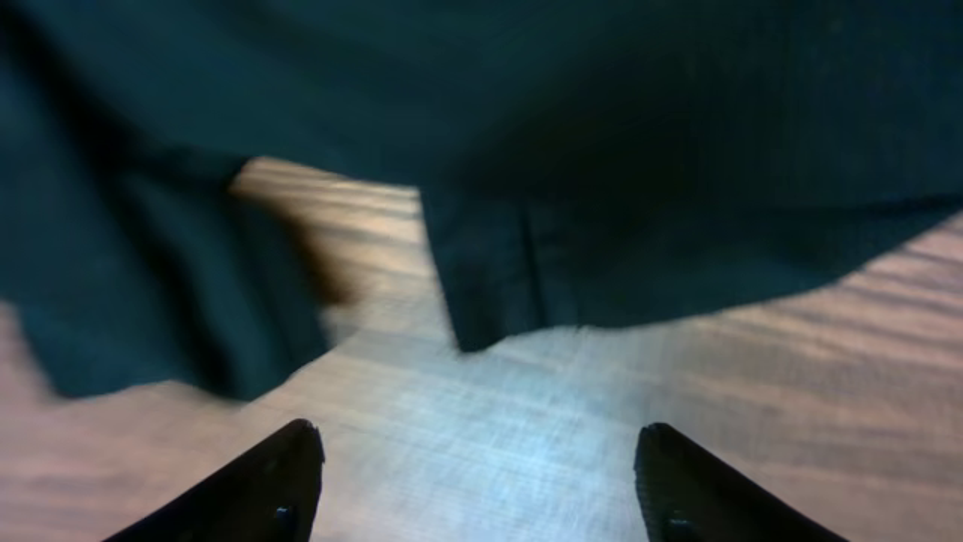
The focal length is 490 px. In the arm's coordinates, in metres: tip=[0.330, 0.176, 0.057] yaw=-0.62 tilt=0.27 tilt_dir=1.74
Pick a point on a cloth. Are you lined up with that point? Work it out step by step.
Cloth: at (670, 155)
Where the gripper would land: (514, 336)
Error right in the picture ≈ 0.041 m
Error up in the picture ≈ 0.055 m
Picture right, in the arm's axes = (cos(yaw), sin(yaw)) = (cos(-0.62), sin(-0.62)) = (0.814, -0.581)
Picture up, in the arm's axes = (-sin(yaw), cos(yaw)) = (0.581, 0.814)
Move = error right × picture right + error up × picture up = 0.041 × (0.814, -0.581) + 0.055 × (0.581, 0.814) = (0.065, 0.021) m
Goal = tip + move = (0.330, 0.176) + (0.065, 0.021) = (0.395, 0.197) m
Length of the move = √(0.065² + 0.021²) = 0.068 m
Lined up (within 0.02 m)? 0.068 ≥ 0.02, so no
